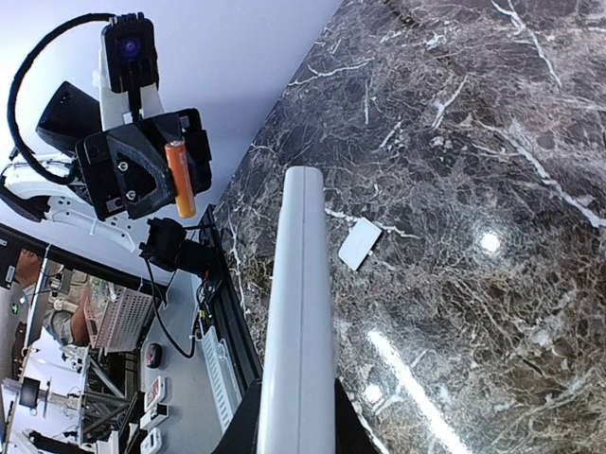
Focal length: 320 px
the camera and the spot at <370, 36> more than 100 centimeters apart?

Nope

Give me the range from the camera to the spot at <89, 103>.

24.1 centimeters

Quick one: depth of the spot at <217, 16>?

61.0 centimeters

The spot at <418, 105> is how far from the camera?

32.4 centimeters

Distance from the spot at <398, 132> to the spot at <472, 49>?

13.1 centimeters

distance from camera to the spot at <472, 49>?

27.8 centimeters

